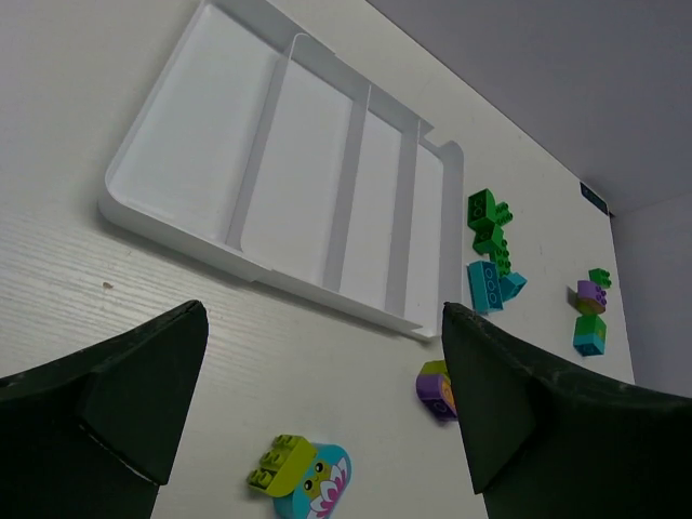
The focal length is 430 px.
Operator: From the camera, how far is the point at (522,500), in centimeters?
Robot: ~8 cm
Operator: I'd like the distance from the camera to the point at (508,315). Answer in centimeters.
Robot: ~58 cm
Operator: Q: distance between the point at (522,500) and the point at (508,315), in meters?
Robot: ~0.54 m
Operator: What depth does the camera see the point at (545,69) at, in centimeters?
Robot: ~65 cm
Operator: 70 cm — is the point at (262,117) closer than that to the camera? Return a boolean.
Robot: true
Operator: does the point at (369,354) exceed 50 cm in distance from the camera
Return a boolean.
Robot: false
